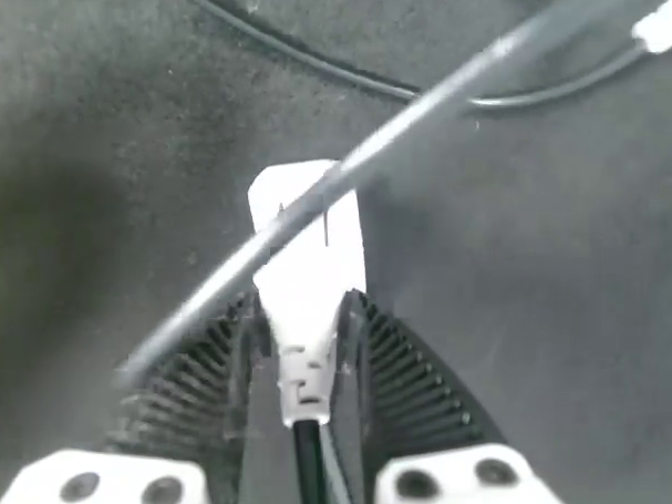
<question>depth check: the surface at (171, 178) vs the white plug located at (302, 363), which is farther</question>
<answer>surface at (171, 178)</answer>
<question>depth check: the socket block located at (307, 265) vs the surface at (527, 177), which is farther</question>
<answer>surface at (527, 177)</answer>
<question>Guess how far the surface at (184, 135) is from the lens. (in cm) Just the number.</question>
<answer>15.1</answer>
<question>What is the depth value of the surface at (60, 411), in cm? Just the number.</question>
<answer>20.0</answer>
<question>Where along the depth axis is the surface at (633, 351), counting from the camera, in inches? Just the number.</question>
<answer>7.1</answer>
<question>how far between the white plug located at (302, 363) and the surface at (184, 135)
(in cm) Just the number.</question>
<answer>7.9</answer>
